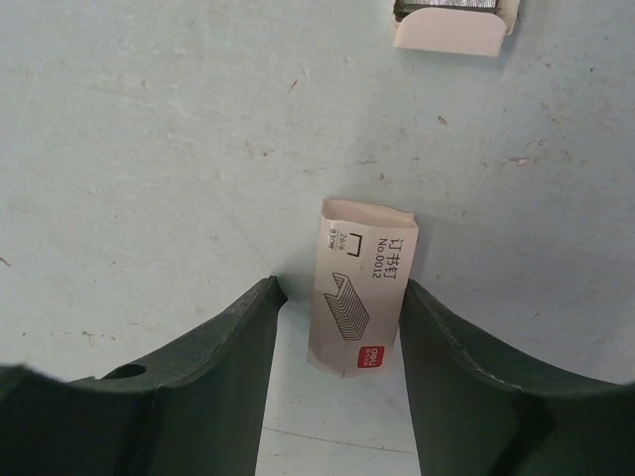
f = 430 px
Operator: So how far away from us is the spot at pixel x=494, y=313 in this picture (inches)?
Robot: 6.1 inches
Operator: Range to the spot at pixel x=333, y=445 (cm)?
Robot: 18.0 centimetres
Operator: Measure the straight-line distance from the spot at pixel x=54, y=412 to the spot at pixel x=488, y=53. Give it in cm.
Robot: 11.9 centimetres
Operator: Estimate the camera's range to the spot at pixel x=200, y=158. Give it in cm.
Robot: 13.7 centimetres
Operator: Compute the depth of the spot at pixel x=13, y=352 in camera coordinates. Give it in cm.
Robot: 16.6 centimetres
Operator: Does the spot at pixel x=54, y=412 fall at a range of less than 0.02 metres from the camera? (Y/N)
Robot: N
